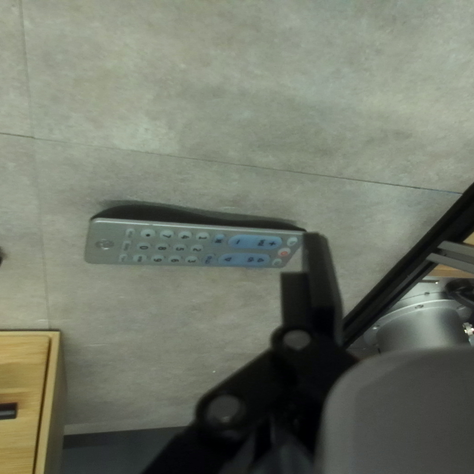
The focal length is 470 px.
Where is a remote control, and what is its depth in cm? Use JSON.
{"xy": [141, 234], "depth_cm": 30.3}
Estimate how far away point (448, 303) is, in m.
0.532
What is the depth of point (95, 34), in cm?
21.8
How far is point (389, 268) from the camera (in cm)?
44.9
